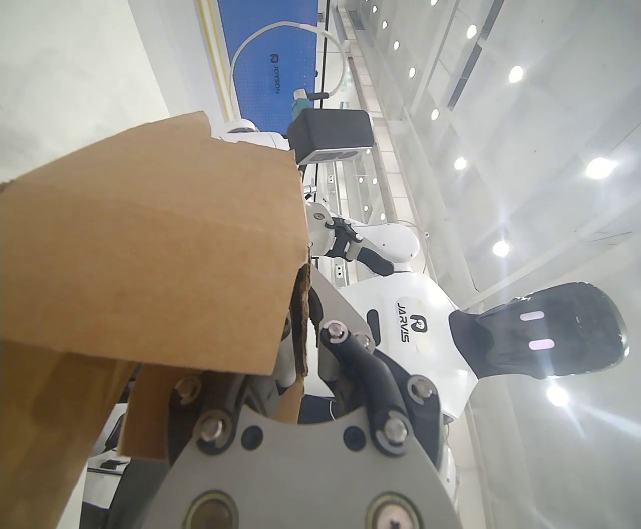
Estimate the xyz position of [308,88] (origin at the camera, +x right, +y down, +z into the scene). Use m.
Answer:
(0.022, -2.082, 2.690)

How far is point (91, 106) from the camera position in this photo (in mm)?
320

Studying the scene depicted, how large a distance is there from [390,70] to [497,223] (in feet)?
15.685

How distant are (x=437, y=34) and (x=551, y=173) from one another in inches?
140.71

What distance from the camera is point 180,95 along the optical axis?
1769 mm

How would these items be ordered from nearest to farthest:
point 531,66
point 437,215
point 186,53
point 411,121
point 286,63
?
point 186,53 < point 286,63 < point 531,66 < point 437,215 < point 411,121

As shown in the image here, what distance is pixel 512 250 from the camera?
3595 mm

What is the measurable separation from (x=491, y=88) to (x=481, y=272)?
3.081 m

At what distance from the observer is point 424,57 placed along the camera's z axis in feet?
15.479

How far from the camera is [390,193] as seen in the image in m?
5.562

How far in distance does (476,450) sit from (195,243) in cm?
540.7

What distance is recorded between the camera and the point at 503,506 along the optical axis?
3150 mm

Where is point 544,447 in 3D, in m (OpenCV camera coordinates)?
(3.171, 2.374, 2.824)

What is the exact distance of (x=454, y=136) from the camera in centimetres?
449.3

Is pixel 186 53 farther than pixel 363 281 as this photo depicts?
Yes

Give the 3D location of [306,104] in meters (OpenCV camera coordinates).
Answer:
(0.000, -0.122, 0.175)

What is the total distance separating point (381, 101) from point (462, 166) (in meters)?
3.165

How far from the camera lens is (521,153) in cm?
337.7

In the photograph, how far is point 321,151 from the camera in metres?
0.177

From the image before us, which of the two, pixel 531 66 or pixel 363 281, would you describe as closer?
pixel 363 281

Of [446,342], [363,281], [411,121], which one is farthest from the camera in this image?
[411,121]

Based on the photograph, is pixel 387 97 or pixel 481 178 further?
pixel 387 97

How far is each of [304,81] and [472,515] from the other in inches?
259.49
